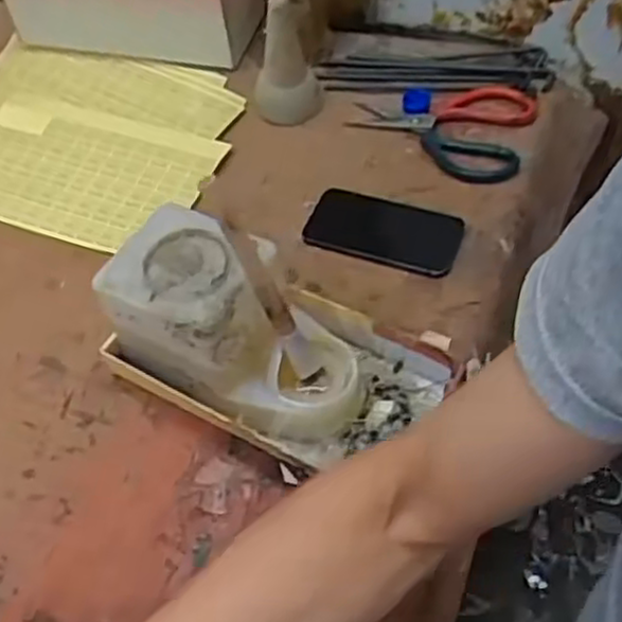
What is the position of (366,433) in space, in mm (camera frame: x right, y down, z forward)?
(43, 96, 621)

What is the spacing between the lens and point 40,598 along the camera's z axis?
0.580 metres

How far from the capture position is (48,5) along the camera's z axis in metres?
0.911

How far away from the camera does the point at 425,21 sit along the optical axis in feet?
3.296

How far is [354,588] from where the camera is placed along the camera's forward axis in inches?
17.01

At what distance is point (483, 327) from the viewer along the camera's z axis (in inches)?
27.03

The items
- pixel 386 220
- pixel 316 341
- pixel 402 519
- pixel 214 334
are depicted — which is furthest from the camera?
pixel 386 220

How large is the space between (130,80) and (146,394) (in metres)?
0.440

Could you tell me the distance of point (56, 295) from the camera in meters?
0.750

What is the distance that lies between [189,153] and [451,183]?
10.96 inches

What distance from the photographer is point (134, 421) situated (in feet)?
2.189

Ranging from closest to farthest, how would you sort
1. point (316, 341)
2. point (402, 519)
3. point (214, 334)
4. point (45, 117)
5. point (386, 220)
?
point (402, 519), point (214, 334), point (316, 341), point (386, 220), point (45, 117)

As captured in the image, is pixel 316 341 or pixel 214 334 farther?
pixel 316 341

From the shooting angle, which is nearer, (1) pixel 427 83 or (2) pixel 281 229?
(2) pixel 281 229

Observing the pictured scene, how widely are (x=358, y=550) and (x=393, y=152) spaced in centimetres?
52.3

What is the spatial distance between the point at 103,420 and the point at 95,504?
7.6 centimetres

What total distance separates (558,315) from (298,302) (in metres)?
0.361

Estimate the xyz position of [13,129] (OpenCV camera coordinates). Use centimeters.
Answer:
(-33.8, -20.5, 90.4)

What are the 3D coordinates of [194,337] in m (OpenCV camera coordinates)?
(-0.084, 0.019, 0.571)

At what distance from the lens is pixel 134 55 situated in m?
0.944

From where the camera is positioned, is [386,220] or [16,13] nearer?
[386,220]

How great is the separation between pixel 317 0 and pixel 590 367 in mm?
732

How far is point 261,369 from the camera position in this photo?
645 mm
